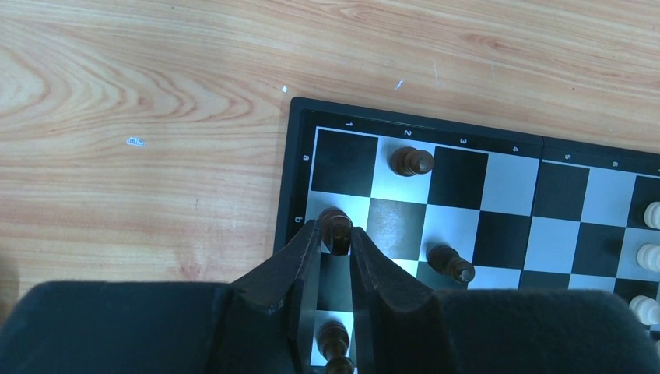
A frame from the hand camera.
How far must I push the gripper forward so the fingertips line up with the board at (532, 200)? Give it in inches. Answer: 1.5
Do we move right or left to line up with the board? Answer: right
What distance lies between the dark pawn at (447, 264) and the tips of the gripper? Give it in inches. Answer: 2.5
